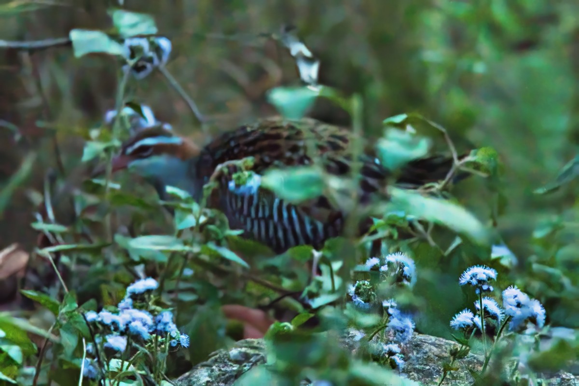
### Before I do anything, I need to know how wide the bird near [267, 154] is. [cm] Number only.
9.9

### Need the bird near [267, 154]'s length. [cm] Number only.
27.1

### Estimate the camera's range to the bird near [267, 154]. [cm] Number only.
66.9

